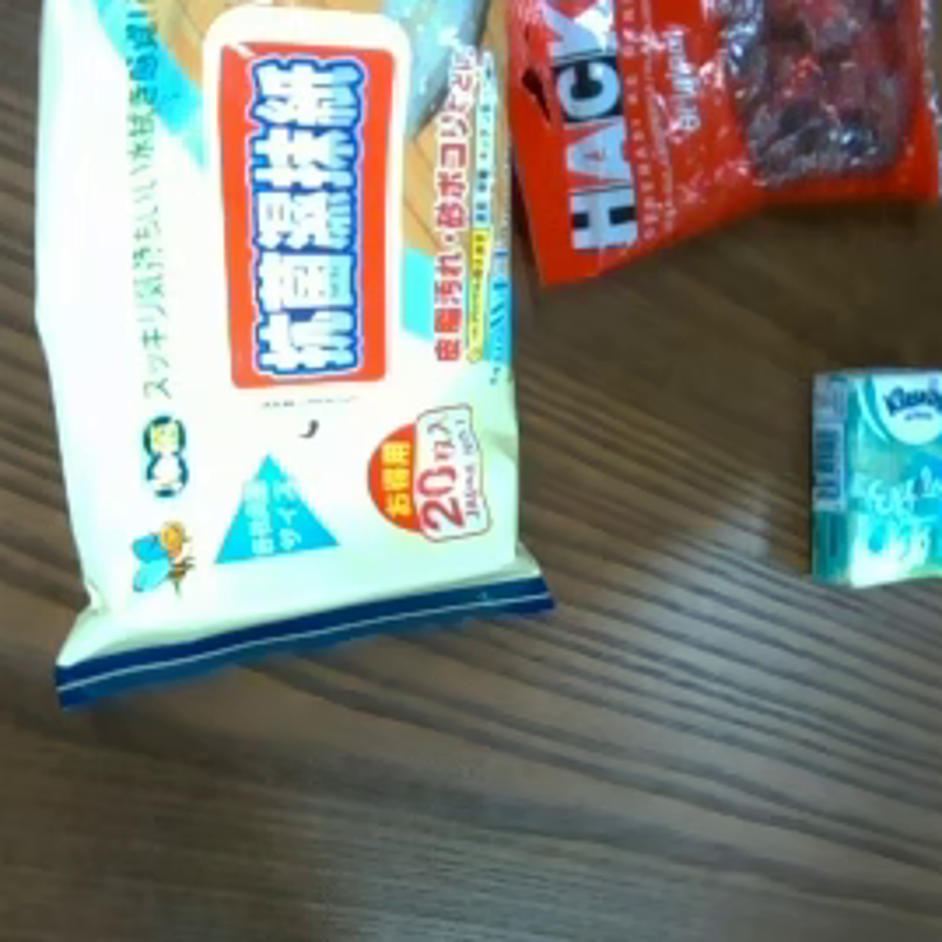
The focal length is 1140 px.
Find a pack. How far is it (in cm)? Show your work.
Pixel: (274, 288)
Opposite edges: (41, 281), (506, 258)
Apparent size = √((506 − 41)² + (281 − 258)²) = 466 px
Real size ≈ 11.8 cm
Distance = focal length × real size / apparent size = 1140 × 11.8 / 466 = 28.9 cm
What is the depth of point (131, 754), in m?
0.309
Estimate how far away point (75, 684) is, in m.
0.284
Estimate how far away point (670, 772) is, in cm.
39.1
